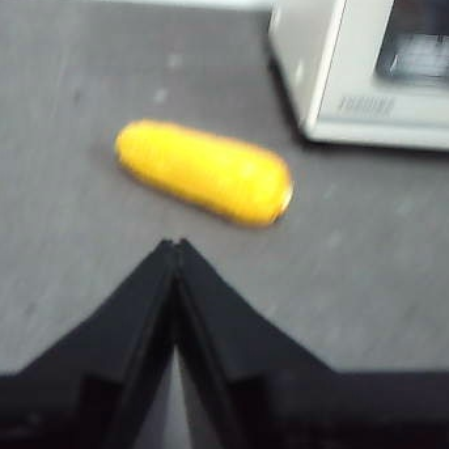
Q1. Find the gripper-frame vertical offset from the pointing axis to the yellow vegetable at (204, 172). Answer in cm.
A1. 8.6 down

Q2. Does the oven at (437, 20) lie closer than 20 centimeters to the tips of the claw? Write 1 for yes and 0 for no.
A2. 0

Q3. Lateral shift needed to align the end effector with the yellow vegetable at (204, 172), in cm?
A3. 2.0 to the right

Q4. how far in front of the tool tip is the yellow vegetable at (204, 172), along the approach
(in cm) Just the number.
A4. 25.5

